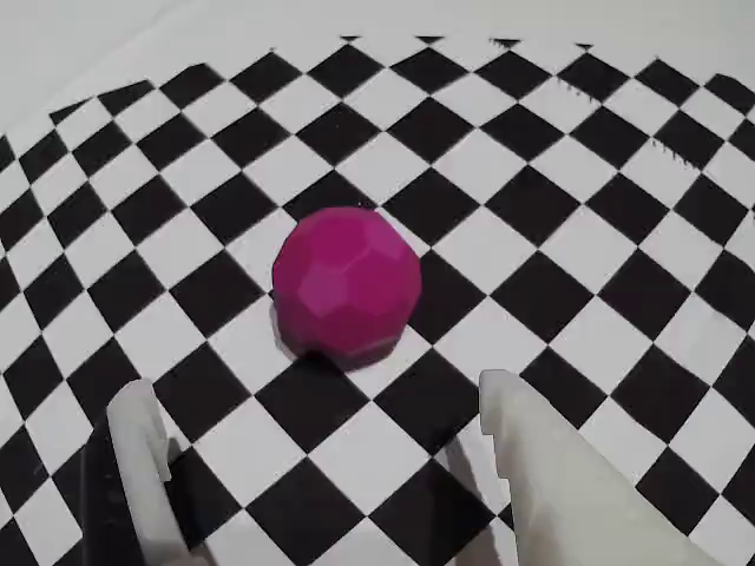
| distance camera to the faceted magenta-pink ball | 13 cm |
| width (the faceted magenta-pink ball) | 3 cm |
